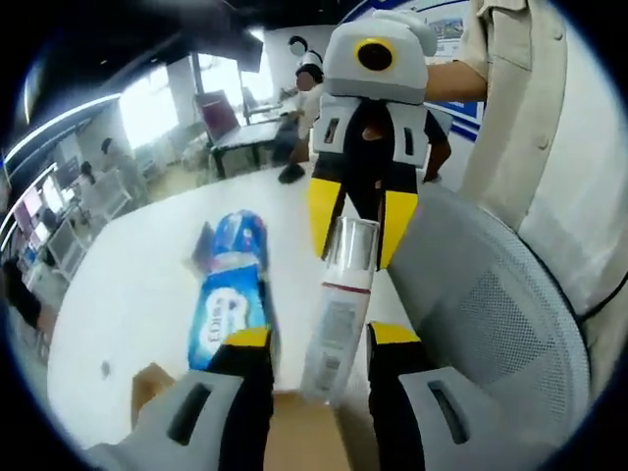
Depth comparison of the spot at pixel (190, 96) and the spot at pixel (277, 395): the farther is the spot at pixel (190, 96).
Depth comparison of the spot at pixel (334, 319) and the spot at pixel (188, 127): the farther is the spot at pixel (188, 127).
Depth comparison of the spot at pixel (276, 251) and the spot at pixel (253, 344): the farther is the spot at pixel (276, 251).
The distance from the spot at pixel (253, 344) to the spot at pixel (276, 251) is thirty-two centimetres.
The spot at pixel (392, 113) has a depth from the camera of thirteen centimetres.
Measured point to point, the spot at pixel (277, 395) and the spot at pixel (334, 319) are eleven centimetres apart.
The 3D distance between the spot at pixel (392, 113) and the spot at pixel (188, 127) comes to four hundred ninety-three centimetres.
